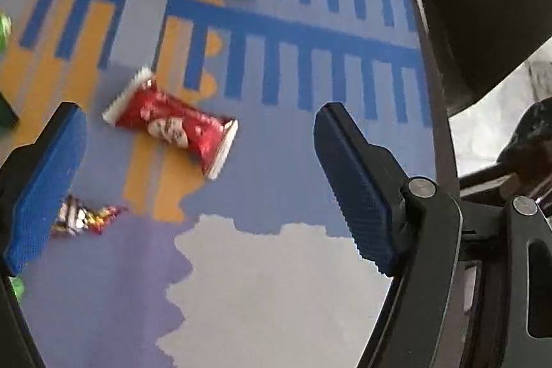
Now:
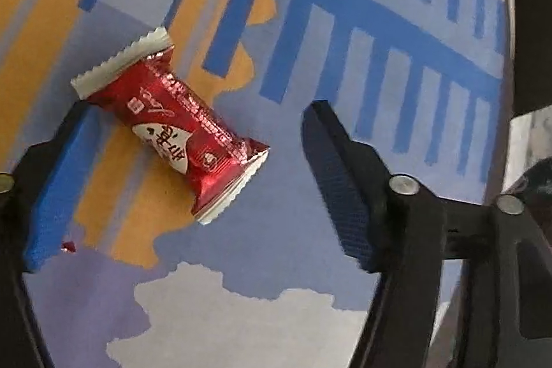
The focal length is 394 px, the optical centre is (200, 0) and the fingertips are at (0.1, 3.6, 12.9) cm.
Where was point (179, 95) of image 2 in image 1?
[168, 101]
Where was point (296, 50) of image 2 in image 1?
[242, 65]
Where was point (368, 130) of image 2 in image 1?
[309, 105]
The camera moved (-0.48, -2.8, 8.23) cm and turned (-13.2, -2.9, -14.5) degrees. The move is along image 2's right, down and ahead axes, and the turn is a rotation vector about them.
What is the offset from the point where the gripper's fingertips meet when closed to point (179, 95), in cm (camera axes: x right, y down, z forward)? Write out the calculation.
In image 1: (168, 101)
Lens distortion: small
Without the rotation = (168, 101) rotated by (13.2, 2.9, 14.5) degrees = (176, 1)
Shift in y = 1 - 95 = -94 px
Pixels from centre = 1 - 0 = 1 px
Depth = (focal length * move down - pixels from centre * move ahead) / shift = (394 * (-2.8) - 1 * 8.23) / (-94) = (-1103.2 - 8.23) / (-94) = -1111.43 / (-94) = 11.8 cm
Right of the camera = (x - centre x) * depth / focal length = (179 - 200) * 11.8 / 394 = -0.6 cm
Down from the camera = (y - centre y) * depth / focal length = (95 - 0) * 11.8 / 394 = 2.8 cm
Offset = (right, down, depth) - fingertips = (-0.6, 2.8, 11.8) - (0.1, 3.6, 12.9) = (-0.7, -0.8, -1.1) cm
Is that point where the fingertips would close? yes
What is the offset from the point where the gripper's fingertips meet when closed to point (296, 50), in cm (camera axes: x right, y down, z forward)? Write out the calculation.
In image 1: (242, 65)
Lens distortion: small
Without the rotation = (242, 65) rotated by (13.2, 2.9, 14.5) degrees = (255, -14)
Shift in y = -14 - 50 = -64 px
Pixels from centre = -14 - 0 = -14 px
Depth = (focal length * move down - pixels from centre * move ahead) / shift = (394 * (-2.8) - (-14) * 8.23) / (-64) = (-1103.2 - (-115.22)) / (-64) = -987.98 / (-64) = 15.4 cm
Right of the camera = (x - centre x) * depth / focal length = (296 - 200) * 15.4 / 394 = 3.8 cm
Down from the camera = (y - centre y) * depth / focal length = (50 - 0) * 15.4 / 394 = 2.0 cm
Offset = (right, down, depth) - fingertips = (3.8, 2.0, 15.4) - (0.1, 3.6, 12.9) = (3.7, -1.6, 2.5) cm
Is that point where the fingertips would close? no
